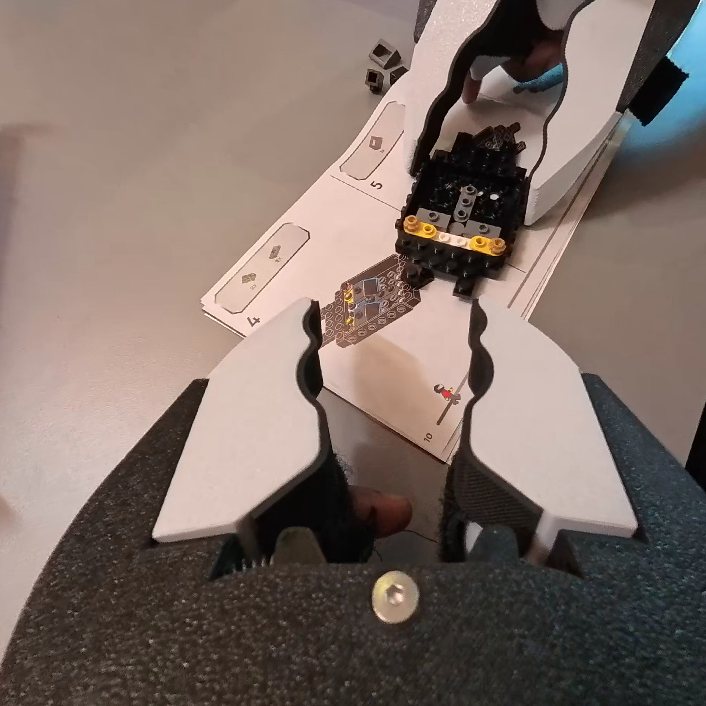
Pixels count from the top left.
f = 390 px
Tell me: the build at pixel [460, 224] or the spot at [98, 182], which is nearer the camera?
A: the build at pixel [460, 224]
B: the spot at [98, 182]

A

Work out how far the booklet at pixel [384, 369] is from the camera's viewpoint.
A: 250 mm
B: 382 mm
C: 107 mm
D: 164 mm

D

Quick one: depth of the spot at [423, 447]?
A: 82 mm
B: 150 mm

B

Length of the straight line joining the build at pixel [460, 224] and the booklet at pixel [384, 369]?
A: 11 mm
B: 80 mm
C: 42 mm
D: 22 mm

B

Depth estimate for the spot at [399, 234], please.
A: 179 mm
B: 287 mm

A

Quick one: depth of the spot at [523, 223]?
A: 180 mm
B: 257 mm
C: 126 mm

A

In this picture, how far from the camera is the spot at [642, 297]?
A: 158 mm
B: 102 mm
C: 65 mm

A

